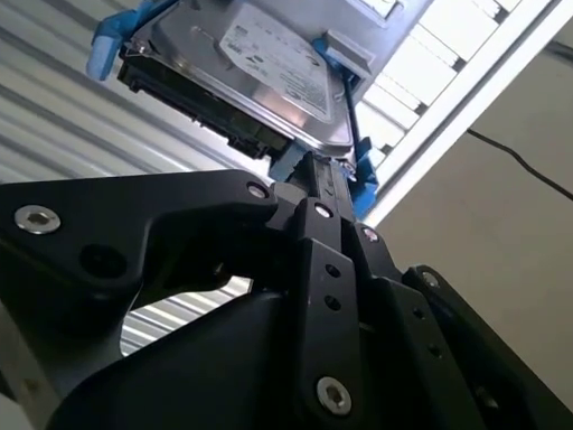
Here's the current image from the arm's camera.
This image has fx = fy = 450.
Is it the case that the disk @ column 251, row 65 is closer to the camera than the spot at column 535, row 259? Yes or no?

yes

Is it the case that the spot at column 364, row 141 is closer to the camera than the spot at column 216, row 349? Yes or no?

no

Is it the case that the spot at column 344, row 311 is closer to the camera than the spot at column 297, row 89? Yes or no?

yes

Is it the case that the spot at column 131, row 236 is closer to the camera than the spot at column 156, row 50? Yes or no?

yes

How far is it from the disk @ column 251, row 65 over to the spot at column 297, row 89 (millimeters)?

23

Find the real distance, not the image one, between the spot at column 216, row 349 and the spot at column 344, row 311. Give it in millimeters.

25

